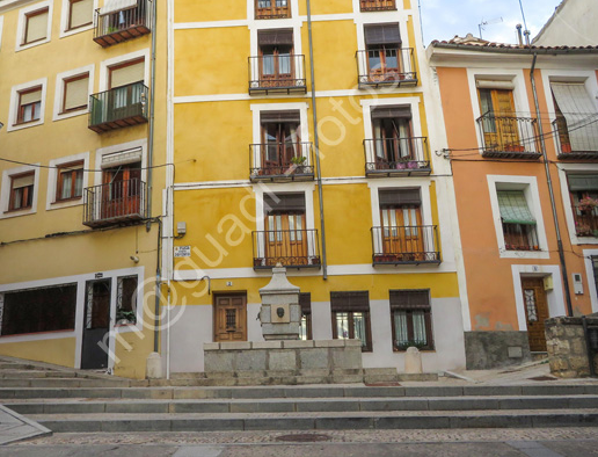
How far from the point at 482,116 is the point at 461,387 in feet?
37.7

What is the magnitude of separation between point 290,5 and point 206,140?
5645 millimetres

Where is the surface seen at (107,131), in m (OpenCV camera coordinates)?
(-6.44, -3.25, 19.02)

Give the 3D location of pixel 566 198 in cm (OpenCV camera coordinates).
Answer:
(814, -91, 1858)

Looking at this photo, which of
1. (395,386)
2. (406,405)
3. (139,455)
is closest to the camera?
(139,455)

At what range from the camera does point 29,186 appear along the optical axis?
1959cm

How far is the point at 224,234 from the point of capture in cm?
1776

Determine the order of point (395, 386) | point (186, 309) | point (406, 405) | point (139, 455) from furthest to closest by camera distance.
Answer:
1. point (186, 309)
2. point (395, 386)
3. point (406, 405)
4. point (139, 455)

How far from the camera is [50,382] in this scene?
39.4 ft

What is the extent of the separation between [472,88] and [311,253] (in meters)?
7.53

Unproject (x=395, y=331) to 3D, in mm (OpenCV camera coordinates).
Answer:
(2781, 2977, 17193)

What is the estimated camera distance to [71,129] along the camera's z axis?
19.5 metres

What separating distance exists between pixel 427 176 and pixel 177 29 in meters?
9.64

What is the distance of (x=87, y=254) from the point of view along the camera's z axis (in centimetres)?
1787

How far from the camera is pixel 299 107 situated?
18946 millimetres

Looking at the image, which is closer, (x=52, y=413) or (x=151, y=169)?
(x=52, y=413)

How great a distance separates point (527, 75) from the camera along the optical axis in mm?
19471

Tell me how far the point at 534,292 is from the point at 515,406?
410 inches

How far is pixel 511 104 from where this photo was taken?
19.6 m

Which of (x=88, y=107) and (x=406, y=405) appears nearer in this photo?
(x=406, y=405)

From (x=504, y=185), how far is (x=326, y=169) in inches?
218

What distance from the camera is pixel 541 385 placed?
31.4 ft

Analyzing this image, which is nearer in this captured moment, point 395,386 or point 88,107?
point 395,386
